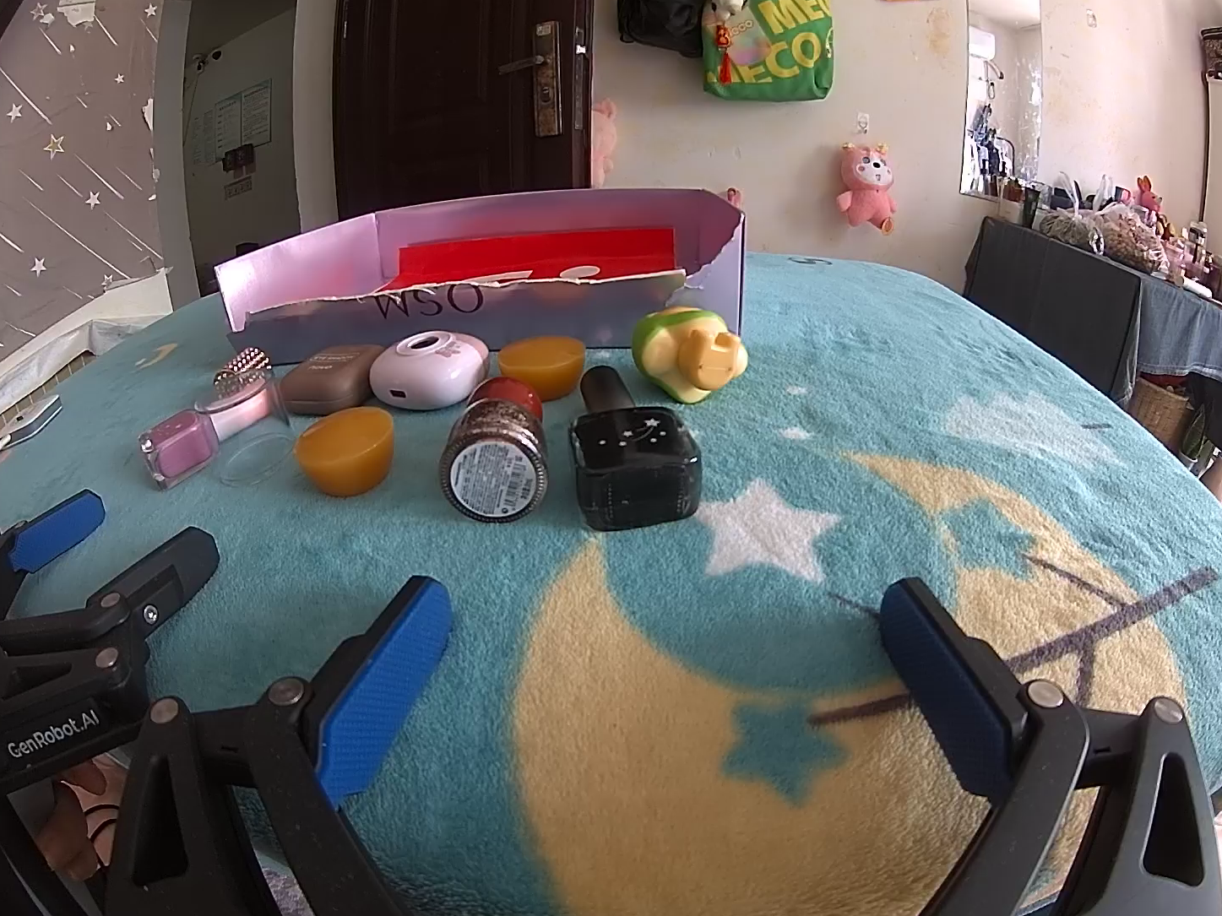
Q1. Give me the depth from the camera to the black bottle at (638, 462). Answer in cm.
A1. 13.2 centimetres

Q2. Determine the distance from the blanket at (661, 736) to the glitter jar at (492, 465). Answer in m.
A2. 0.081 metres

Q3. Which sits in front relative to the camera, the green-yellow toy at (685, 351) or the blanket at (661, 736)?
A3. The blanket

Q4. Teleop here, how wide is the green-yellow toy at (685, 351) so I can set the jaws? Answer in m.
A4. 0.036 metres

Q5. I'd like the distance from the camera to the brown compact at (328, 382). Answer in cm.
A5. 18.9 centimetres

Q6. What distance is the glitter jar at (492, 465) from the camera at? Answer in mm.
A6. 133 millimetres

